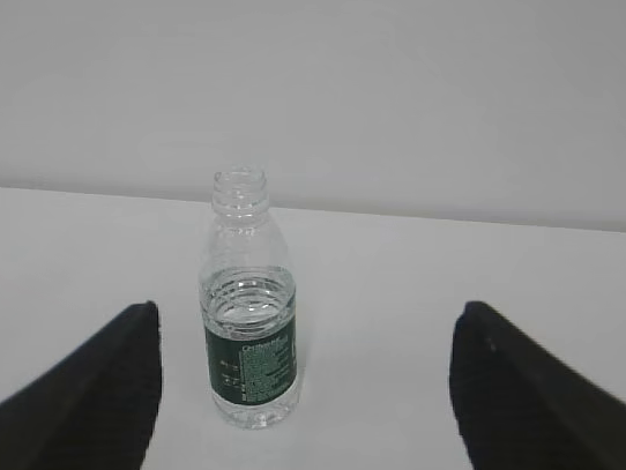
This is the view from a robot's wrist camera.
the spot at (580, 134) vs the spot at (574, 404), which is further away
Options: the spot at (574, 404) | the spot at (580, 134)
the spot at (580, 134)
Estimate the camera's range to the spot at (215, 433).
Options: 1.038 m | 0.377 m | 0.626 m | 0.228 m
0.377 m
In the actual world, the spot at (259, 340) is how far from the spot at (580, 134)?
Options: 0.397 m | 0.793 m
0.397 m
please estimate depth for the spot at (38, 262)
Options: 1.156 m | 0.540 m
0.540 m
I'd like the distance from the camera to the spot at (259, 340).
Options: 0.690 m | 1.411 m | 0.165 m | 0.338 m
0.338 m
